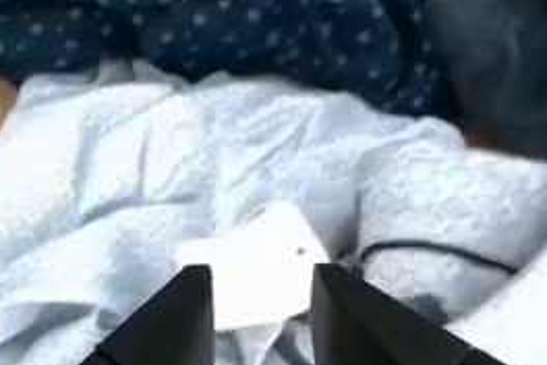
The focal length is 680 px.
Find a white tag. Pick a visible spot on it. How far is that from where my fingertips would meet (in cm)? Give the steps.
Where the fingertips would meet: at (279, 304), depth ≈ 10.9 cm
White tag: at (247, 260), depth ≈ 22.3 cm
Ahead = object depth - fingertip depth = 22.3 - 10.9 = 11.4 cm
Right of the fingertips ≈ 0.1 cm
Down from the fingertips ≈ 0.5 cm
Straight-line distance = √(ahead² + right² + down²) = √(11.4² + 0.1² + 0.5²) = 11.4 cm
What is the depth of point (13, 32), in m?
0.288
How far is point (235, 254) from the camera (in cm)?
22.5
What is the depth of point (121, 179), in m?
0.267
